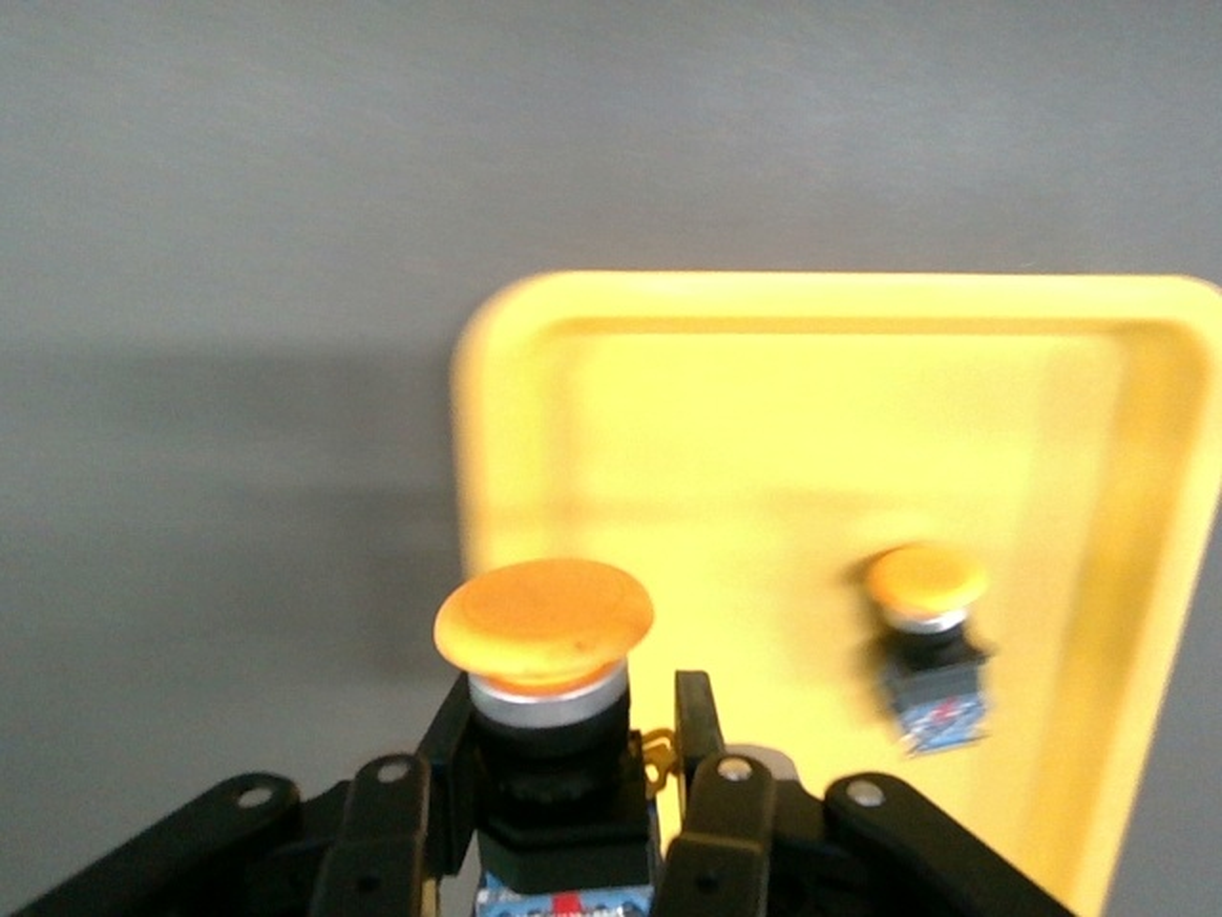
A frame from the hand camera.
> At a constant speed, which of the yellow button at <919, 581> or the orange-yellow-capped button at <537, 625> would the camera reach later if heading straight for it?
The yellow button.
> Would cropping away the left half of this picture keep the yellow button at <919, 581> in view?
Yes.
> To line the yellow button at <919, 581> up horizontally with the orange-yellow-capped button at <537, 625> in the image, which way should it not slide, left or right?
Right.
